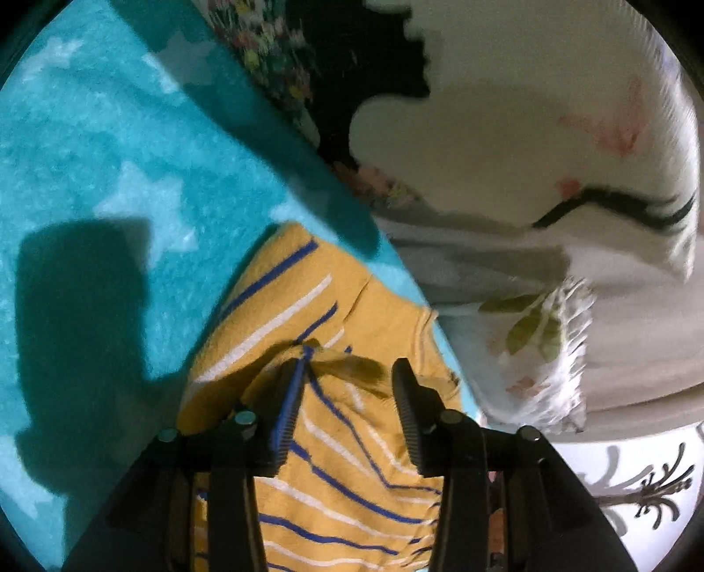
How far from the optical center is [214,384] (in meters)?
0.106

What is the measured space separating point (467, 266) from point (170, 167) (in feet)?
1.044

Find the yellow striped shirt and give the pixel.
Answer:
[352, 462]

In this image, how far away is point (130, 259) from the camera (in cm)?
9.9

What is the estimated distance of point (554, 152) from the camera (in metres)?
0.077

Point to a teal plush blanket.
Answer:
(111,145)

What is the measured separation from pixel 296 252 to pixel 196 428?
10.2 cm

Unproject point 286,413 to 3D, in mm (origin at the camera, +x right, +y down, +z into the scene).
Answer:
(-20, 39, 81)

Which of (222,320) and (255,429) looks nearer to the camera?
(255,429)

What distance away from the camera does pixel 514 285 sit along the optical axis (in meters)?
0.269

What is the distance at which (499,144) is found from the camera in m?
0.093

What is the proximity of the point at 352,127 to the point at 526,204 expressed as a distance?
0.107 metres

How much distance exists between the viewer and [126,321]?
9.6 centimetres

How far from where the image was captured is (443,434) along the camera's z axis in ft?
0.233

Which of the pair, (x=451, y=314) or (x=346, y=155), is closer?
(x=346, y=155)

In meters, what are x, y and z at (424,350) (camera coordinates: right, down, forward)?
(0.081, 0.060, 0.278)

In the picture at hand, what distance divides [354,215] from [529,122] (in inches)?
6.41

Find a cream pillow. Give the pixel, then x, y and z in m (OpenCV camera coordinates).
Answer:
(506, 132), at (0.067, -0.068, 0.085)

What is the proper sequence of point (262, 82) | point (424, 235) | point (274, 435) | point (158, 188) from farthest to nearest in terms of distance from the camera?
1. point (424, 235)
2. point (262, 82)
3. point (158, 188)
4. point (274, 435)

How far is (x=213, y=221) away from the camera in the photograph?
13.3cm
